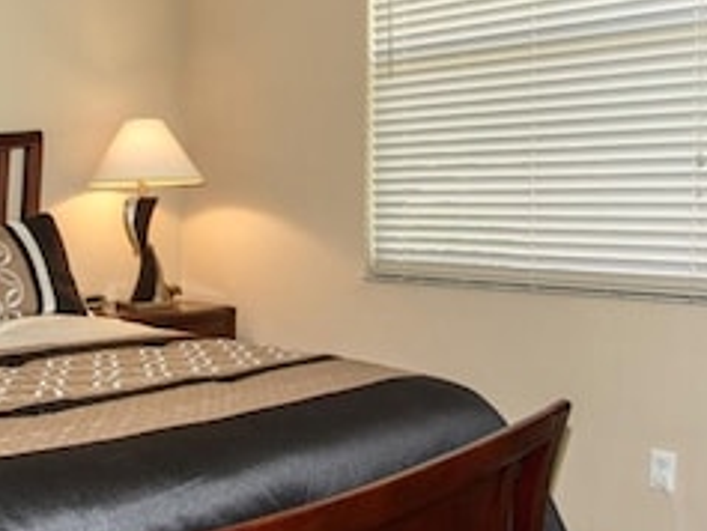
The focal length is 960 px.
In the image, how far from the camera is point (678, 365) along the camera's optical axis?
124 inches

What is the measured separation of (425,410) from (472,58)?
172 centimetres

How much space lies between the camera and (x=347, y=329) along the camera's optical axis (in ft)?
12.9

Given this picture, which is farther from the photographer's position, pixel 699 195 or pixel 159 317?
pixel 159 317

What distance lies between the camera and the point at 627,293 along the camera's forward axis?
10.6 feet

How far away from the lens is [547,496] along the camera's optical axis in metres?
2.34

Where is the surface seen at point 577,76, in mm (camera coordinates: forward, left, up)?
(3291, -704, 619)

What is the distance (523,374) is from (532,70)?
1.04m

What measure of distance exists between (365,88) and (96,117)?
3.94ft

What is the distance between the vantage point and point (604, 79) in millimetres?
3237

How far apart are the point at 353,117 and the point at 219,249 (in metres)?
0.94

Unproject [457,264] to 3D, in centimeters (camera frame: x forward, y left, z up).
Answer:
(362, -36, 1)

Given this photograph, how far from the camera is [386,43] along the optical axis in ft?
12.3

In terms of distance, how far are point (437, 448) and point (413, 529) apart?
0.24 meters

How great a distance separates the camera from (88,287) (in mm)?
4106

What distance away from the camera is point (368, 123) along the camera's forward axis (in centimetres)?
383

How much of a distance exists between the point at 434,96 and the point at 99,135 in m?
1.48

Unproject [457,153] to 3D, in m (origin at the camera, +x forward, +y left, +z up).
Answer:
(3.60, -0.36, 0.41)

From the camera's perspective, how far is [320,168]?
3.98m
